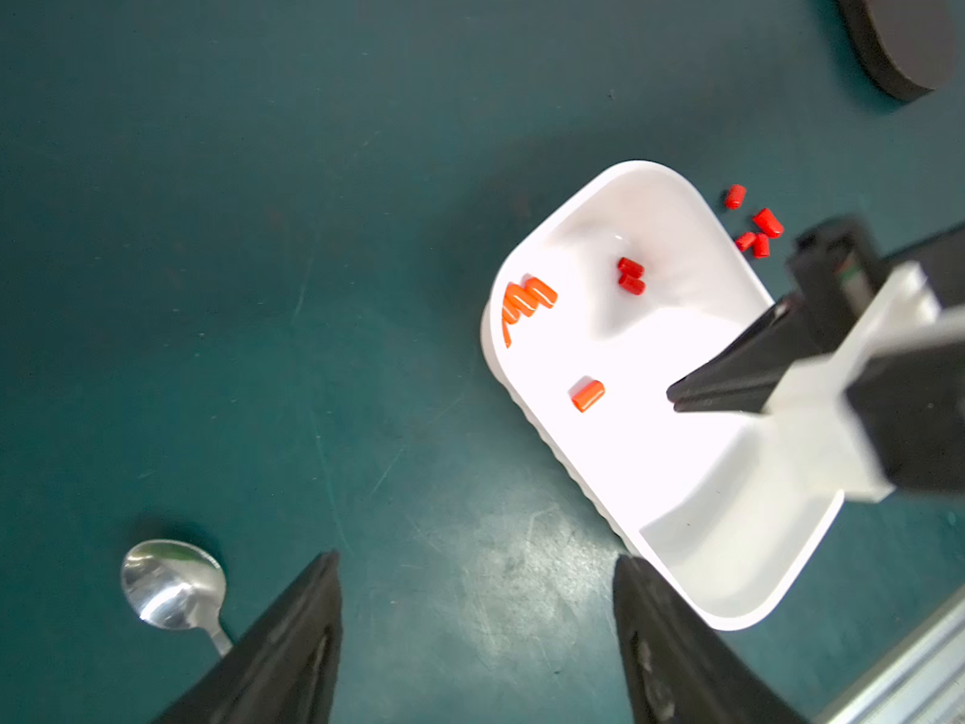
Question: Determine whether the metal spoon is within 8.4 centimetres of the end-effector fingertips. (yes/no)
Answer: No

